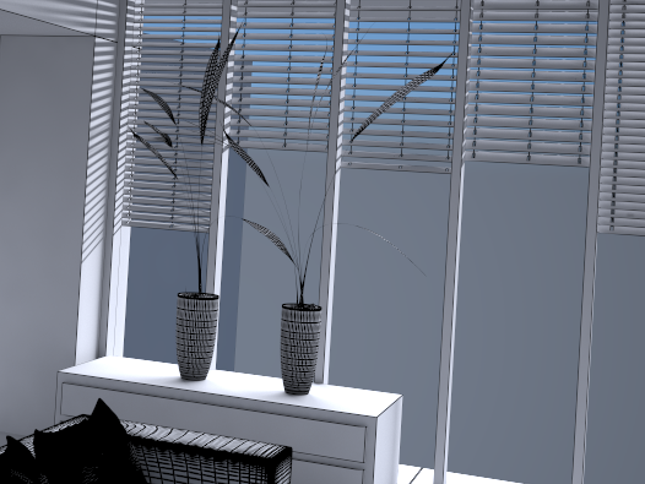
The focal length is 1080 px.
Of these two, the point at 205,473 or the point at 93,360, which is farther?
the point at 93,360

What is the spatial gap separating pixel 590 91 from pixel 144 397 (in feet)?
8.78

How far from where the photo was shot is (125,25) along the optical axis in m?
5.97

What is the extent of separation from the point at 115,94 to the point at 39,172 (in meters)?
0.61

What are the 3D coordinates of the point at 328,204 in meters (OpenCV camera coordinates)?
(0.03, -0.20, 5.70)

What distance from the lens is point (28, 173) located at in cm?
588

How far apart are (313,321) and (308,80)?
4.42 ft

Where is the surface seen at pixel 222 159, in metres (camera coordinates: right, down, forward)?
(-0.55, -0.45, 5.86)

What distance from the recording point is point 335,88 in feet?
18.6

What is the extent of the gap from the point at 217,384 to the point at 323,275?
79 centimetres

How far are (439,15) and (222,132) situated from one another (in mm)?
1693

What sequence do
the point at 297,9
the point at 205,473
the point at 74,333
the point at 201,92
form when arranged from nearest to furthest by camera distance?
the point at 205,473
the point at 201,92
the point at 74,333
the point at 297,9

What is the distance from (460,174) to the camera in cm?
551

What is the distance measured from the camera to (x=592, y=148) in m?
5.33

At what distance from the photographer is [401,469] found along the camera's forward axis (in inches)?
233

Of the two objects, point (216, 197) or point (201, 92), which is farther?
point (216, 197)

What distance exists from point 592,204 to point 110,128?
261cm

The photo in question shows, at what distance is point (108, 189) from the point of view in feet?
19.8

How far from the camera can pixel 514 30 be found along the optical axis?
217 inches

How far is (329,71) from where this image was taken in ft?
19.0

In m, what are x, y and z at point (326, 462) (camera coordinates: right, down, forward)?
(0.01, 1.02, 5.16)

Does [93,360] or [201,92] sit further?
[93,360]

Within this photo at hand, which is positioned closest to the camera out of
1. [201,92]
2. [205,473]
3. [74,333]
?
[205,473]
